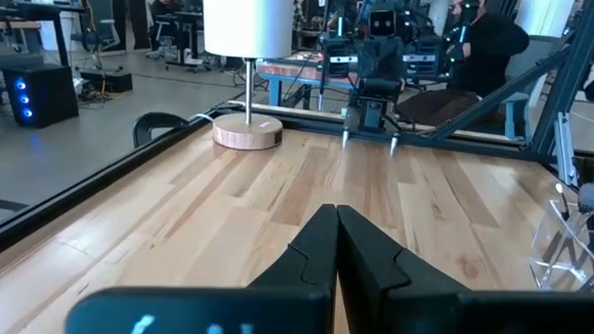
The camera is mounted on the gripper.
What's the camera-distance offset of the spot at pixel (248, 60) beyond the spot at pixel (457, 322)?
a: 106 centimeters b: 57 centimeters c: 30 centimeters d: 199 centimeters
b
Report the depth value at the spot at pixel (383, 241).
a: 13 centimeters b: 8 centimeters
b
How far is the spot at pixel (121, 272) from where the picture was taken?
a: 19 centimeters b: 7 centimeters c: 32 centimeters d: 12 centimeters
c
